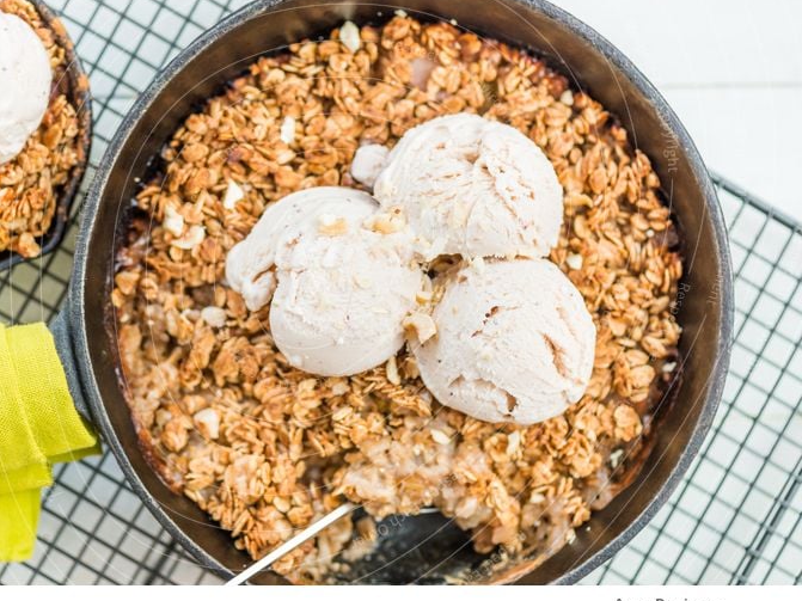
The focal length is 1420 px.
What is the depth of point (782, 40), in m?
0.54
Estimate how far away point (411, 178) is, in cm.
45.4
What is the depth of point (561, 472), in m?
0.48
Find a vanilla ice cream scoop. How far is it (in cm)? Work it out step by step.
Pixel: (328, 281)
Edge pixels: (273, 204), (385, 360)
Apparent size = √((385 - 273)² + (360 - 204)²) = 192 px
Real size ≈ 6.0 cm
Depth = focal length · real size / apparent size = 1420 · 6.0 / 192 = 44.4 cm
